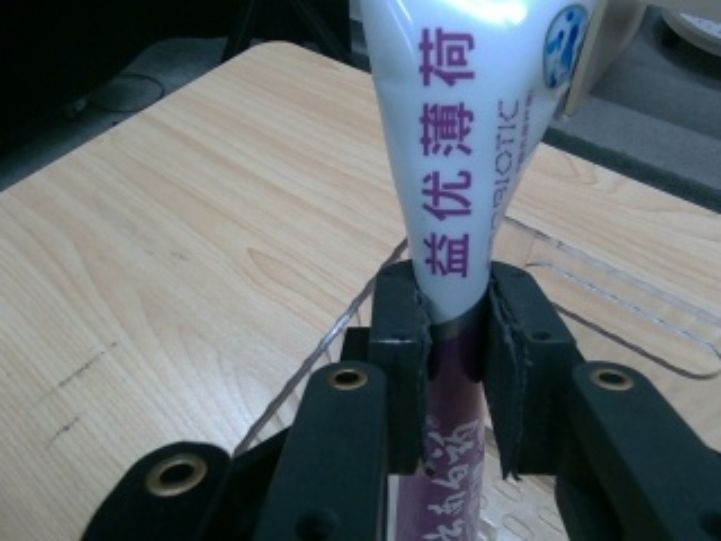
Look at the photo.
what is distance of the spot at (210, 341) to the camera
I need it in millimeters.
246 millimeters.
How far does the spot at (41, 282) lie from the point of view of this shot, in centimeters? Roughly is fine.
28 centimeters.
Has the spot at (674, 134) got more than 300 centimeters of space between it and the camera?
Nope.
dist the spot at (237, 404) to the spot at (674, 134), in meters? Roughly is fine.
1.41 meters.
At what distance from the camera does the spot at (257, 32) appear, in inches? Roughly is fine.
51 inches.
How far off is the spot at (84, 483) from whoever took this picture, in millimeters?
209 millimeters.
